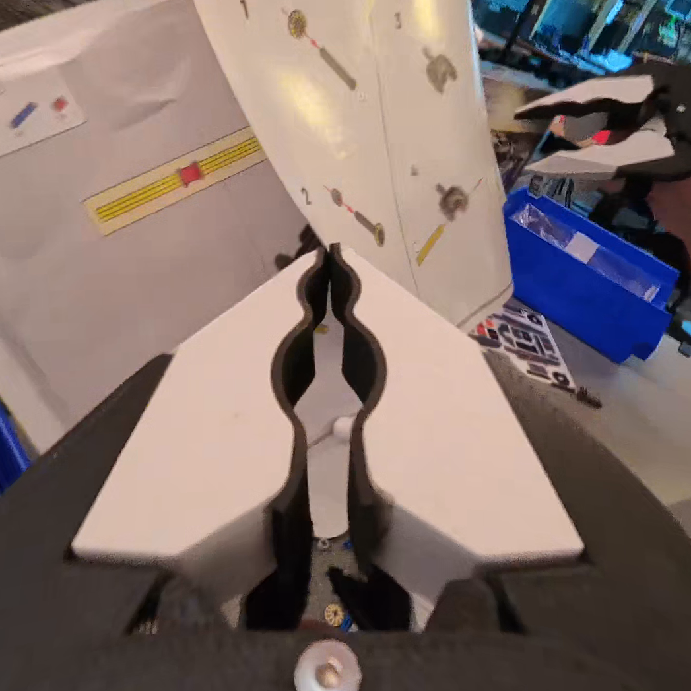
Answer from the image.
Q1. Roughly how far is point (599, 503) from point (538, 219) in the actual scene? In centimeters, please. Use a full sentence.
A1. The segment joining point (599, 503) and point (538, 219) has a length of 90.5cm.

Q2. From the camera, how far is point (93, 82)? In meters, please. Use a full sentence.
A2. From the viewpoint of this photo, point (93, 82) is 0.173m away.

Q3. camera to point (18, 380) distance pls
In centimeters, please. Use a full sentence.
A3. From where the picture was taken, point (18, 380) is about 19.2cm away.

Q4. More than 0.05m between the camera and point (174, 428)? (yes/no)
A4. Yes.

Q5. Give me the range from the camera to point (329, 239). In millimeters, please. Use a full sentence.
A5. Looking through the camera, point (329, 239) is about 153mm away.

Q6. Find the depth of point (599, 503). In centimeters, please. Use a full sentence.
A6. The distance from the camera to point (599, 503) is 7.2cm.

